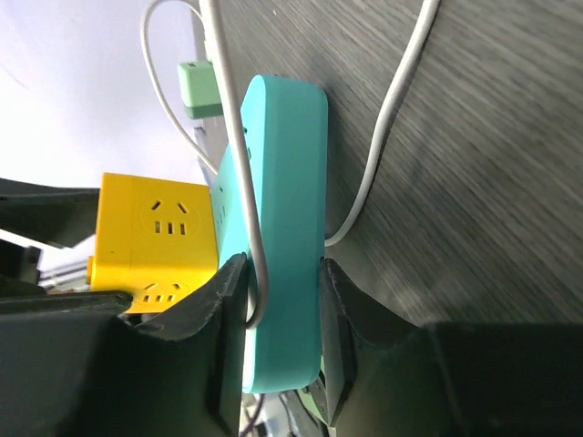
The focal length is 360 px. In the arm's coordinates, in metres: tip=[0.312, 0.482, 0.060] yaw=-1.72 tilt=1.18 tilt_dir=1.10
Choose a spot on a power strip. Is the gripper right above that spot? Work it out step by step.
Power strip: at (282, 228)
Where the gripper would land: (369, 238)
Gap right in the picture ≈ 0.001 m
Gap up in the picture ≈ 0.018 m
Picture right, in the arm's axes = (cos(yaw), sin(yaw)) = (cos(-1.72), sin(-1.72)) = (-0.149, -0.989)
Picture up, in the arm's axes = (-sin(yaw), cos(yaw)) = (0.989, -0.149)
Move = gap right × picture right + gap up × picture up = 0.001 × (-0.149, -0.989) + 0.018 × (0.989, -0.149) = (0.018, -0.004) m
Goal = tip + move = (0.312, 0.482) + (0.018, -0.004) = (0.330, 0.478) m
Length of the move = √(0.018² + (-0.004)²) = 0.018 m
Lined up (within 0.02 m)? 0.018 < 0.02, so yes
